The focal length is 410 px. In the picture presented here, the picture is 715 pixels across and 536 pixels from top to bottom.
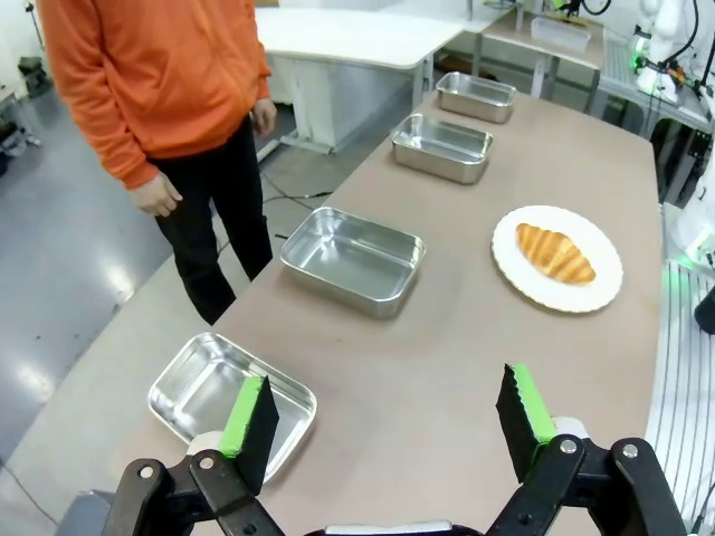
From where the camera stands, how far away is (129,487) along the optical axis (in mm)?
81

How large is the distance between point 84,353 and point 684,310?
215.2cm

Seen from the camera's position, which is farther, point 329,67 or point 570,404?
point 329,67

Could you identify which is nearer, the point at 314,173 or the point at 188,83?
the point at 188,83

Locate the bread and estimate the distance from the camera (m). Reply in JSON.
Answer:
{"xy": [555, 252], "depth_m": 0.555}

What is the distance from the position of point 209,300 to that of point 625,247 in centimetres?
121.6

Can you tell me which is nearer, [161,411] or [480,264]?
[161,411]

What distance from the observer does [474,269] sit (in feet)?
1.949

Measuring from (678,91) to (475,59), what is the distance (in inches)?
56.09

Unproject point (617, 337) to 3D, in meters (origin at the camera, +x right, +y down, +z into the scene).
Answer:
(0.379, 0.093, 0.502)

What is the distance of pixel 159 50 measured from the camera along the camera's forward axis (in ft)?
1.911

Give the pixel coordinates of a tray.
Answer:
[229, 391]

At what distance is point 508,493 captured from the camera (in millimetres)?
388

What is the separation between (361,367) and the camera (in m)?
0.501

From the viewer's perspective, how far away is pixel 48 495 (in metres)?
1.112

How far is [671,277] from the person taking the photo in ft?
2.407

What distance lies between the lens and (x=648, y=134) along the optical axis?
1.378 metres

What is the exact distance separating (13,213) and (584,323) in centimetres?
341.2

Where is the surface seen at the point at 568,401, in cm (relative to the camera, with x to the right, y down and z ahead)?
(26.8, 16.2, 45.0)
